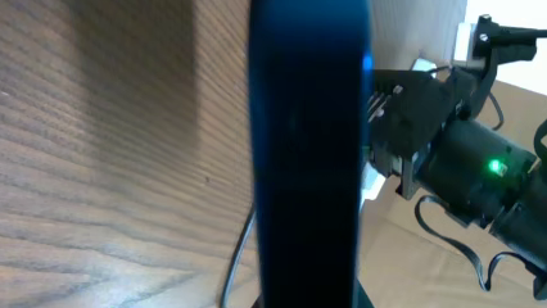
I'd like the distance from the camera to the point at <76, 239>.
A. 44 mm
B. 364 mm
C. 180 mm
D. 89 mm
C. 180 mm
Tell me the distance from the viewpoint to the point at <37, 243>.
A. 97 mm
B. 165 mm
B. 165 mm
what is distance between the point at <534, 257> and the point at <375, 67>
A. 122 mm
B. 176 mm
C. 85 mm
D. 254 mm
D. 254 mm
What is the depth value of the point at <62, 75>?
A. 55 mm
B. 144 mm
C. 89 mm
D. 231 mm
B. 144 mm
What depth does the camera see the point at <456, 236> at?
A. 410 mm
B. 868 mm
B. 868 mm
